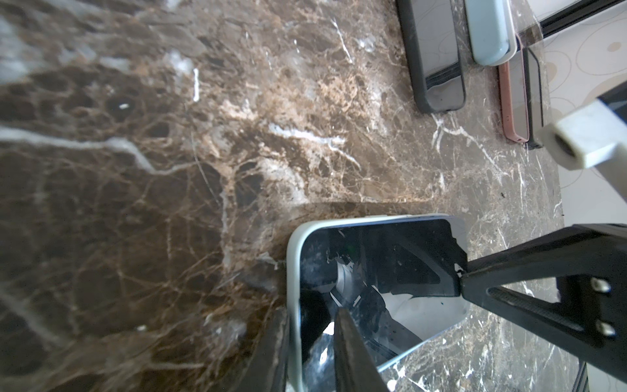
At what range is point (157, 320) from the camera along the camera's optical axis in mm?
74

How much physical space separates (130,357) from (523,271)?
20.2 centimetres

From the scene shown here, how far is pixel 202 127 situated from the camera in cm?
8.7

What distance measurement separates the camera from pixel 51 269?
0.062 m

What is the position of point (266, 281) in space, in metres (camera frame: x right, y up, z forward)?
(-0.019, -0.035, 0.096)

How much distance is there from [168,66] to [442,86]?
0.196 metres

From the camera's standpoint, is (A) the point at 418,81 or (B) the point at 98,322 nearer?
(B) the point at 98,322

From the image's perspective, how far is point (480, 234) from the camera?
8.92 inches

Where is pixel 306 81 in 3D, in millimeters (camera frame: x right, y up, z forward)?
(-2, 57, 117)

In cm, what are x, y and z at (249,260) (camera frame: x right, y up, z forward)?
(-2.6, -2.6, 9.3)

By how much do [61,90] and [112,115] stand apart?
0.041 feet

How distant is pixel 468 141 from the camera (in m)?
0.226

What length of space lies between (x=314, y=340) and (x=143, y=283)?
0.228 feet

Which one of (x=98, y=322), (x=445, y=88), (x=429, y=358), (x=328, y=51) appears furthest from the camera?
(x=445, y=88)

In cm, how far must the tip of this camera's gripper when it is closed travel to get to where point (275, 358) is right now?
3.0

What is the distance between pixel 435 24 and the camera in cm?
18.4

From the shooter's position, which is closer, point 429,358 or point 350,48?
point 350,48

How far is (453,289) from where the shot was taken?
16.0 cm

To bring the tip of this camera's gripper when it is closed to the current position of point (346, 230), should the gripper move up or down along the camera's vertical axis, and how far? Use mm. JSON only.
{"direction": "up", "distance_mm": 35}

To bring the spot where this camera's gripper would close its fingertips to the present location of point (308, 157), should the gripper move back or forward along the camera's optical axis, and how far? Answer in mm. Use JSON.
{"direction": "forward", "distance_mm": 20}

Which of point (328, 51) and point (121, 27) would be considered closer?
point (121, 27)

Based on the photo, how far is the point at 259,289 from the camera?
9.4 cm

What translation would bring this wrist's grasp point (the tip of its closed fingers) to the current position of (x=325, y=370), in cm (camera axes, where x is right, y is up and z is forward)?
(0.8, -2.2, 0.4)

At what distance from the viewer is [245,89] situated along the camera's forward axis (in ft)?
0.320

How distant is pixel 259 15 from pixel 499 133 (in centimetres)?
32.3

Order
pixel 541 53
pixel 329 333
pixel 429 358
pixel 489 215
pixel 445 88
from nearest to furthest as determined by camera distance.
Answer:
pixel 329 333 → pixel 429 358 → pixel 445 88 → pixel 489 215 → pixel 541 53

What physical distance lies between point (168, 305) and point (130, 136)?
0.055 meters
